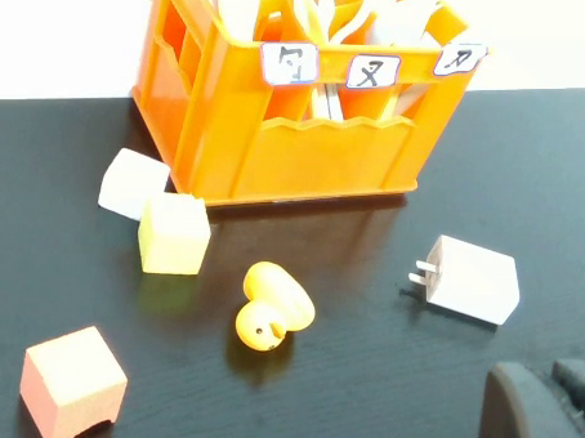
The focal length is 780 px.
1. Rejecting the object shown higher in the frame, which of the yellow cube seen at (174, 228) or the orange cube seen at (74, 380) would be chosen?
The orange cube.
2. Would a left-to-right scan of this photo reach the yellow cube seen at (174, 228) before the orange cube seen at (74, 380)?
No.
3. Which side should I shove the orange cube seen at (74, 380) from, left or right, so it slides out of the frame across the more distant side edge?
Left.
